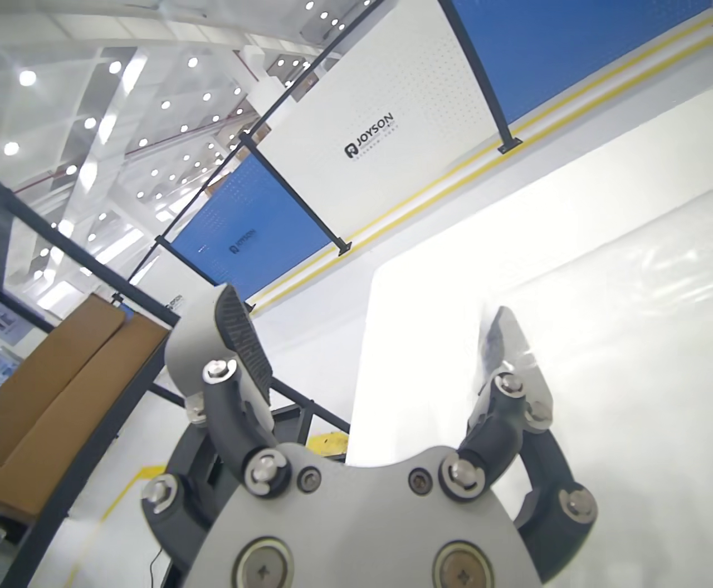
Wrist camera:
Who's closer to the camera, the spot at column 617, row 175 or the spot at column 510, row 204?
spot at column 617, row 175

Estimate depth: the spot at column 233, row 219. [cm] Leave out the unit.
224.0

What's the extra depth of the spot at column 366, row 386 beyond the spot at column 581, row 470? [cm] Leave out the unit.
15.4

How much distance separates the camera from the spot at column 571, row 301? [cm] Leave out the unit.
21.4

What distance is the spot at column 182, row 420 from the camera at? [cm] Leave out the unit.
201.8

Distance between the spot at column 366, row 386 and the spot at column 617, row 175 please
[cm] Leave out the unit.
35.3

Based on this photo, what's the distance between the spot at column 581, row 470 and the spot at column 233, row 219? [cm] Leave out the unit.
254.3

